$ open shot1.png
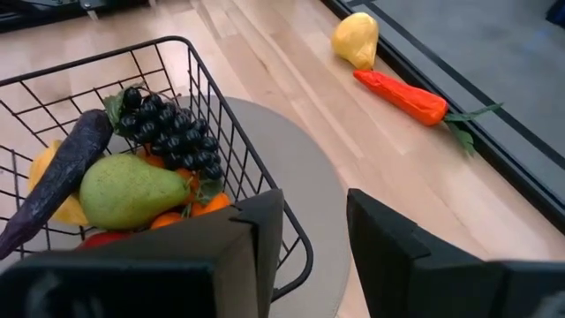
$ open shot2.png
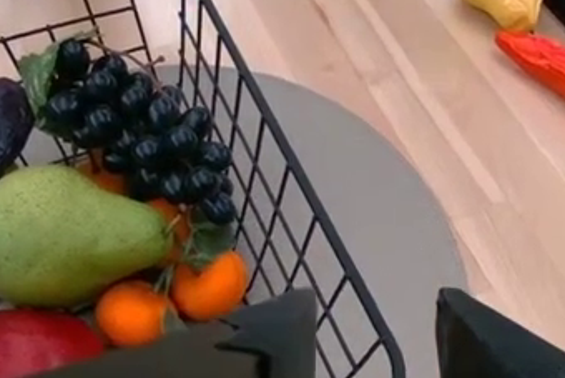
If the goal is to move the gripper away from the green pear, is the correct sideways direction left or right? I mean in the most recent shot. right
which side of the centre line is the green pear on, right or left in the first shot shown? left
